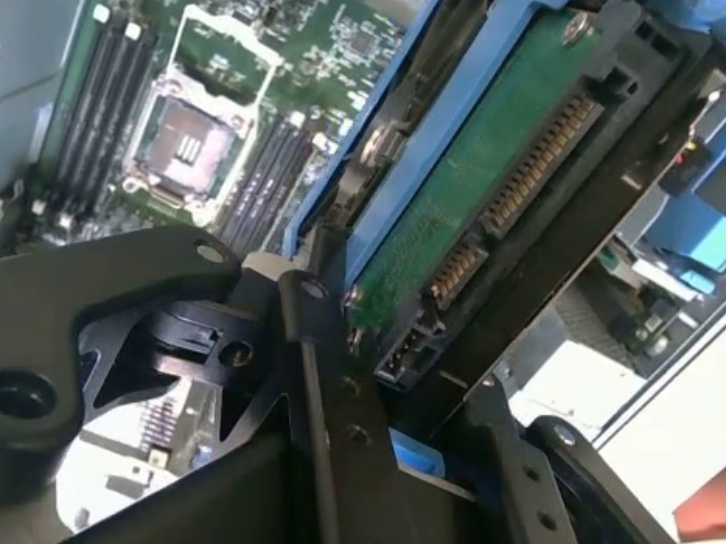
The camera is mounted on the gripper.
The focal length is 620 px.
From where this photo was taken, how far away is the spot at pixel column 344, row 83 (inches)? 16.9 in
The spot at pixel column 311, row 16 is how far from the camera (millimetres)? 408 mm
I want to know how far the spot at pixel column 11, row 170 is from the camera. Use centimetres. 41.4 cm
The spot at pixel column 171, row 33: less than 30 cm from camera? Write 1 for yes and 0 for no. 0
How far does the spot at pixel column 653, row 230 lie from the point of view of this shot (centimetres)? 36.5 cm
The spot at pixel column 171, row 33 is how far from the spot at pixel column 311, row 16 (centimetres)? 9.4 cm
